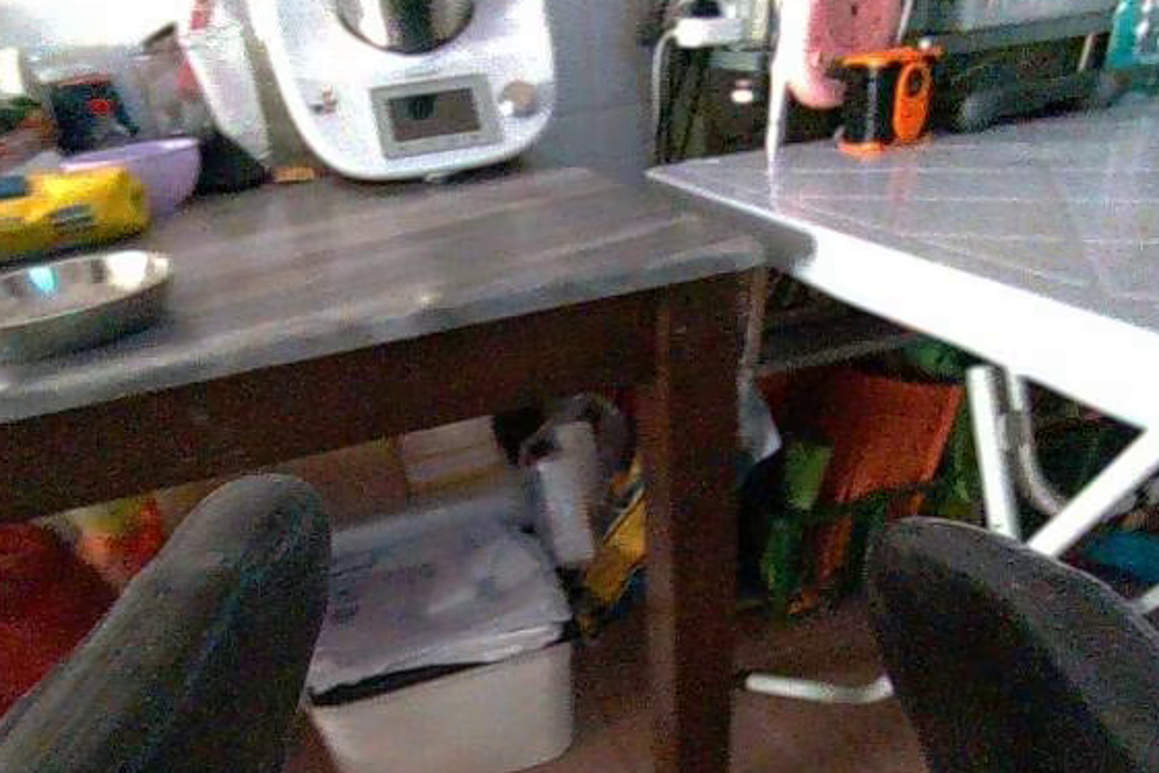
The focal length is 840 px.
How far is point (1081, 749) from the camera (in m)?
0.065
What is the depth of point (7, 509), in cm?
51.5
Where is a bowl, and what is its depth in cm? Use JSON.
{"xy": [168, 166], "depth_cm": 87.2}
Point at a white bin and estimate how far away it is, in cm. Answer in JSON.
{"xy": [420, 740], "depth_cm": 100.3}
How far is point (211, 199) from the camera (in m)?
0.925
